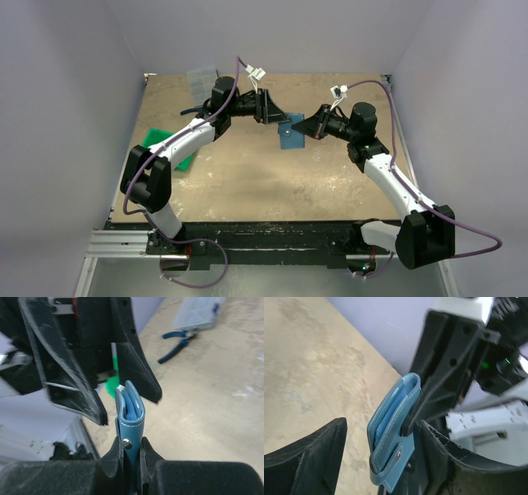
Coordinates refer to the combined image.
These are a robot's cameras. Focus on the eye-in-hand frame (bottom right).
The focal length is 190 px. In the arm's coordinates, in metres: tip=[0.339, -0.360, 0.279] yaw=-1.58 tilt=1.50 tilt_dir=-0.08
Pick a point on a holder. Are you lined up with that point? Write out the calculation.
Holder: pixel (393, 425)
Where the gripper would land, going straight down: (379, 422)
Offset right in the image ≈ 0.007 m
Offset up in the image ≈ -0.003 m
Image right, in the arm's axes = (cos(yaw), sin(yaw)) = (cos(-1.58), sin(-1.58)) = (-0.009, -1.000)
Image up, in the arm's axes = (-sin(yaw), cos(yaw)) = (1.000, -0.009)
Move = offset right × image right + offset up × image up = 0.007 × (-0.009, -1.000) + (-0.003) × (1.000, -0.009) = (-0.003, -0.007) m
Goal = tip + move = (0.339, -0.360) + (-0.003, -0.007) = (0.336, -0.367) m
Distance to move = √((-0.003)² + (-0.007)²) = 0.008 m
Lined up (within 0.02 m)? 0.008 < 0.02, so yes
